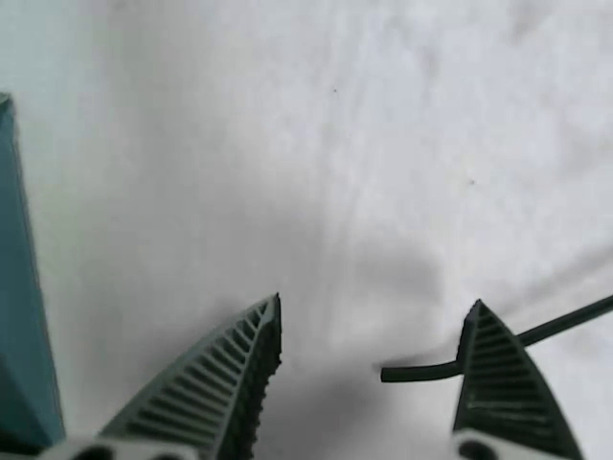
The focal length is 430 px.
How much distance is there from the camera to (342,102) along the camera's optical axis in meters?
0.136

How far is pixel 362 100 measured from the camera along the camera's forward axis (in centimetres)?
13.4

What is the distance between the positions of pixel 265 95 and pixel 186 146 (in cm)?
3.3

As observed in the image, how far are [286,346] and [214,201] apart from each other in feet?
0.182

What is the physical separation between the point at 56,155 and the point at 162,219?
4.9cm

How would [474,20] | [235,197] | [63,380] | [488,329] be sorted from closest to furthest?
1. [488,329]
2. [474,20]
3. [235,197]
4. [63,380]

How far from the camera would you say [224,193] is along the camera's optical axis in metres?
0.148

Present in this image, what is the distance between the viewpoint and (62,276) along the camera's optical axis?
166mm

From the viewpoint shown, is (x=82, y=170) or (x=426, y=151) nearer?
(x=426, y=151)

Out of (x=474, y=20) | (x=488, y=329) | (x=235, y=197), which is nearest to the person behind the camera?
(x=488, y=329)

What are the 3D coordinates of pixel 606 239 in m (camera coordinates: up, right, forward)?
(-0.002, 0.085, 0.122)

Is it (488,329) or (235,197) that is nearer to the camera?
(488,329)

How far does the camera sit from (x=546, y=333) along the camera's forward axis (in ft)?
0.417

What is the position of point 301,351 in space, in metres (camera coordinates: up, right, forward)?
(-0.041, -0.002, 0.146)

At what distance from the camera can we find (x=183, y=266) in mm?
154

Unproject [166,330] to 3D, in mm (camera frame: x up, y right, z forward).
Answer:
(-36, -51, 158)

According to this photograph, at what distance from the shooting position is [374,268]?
138 millimetres

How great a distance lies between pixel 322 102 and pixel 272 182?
0.030 m

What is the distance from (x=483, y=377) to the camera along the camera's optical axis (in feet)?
0.301

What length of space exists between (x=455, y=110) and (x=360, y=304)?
0.066 m

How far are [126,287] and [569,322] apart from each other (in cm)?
14.6

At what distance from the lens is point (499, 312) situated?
0.429 ft
